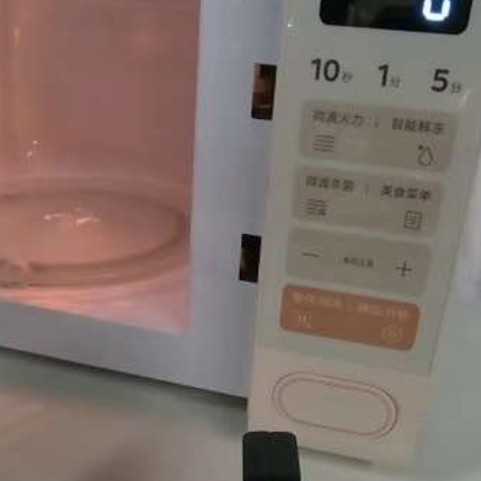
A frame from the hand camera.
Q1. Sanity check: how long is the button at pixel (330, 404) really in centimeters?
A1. It's 5.7 centimeters long.

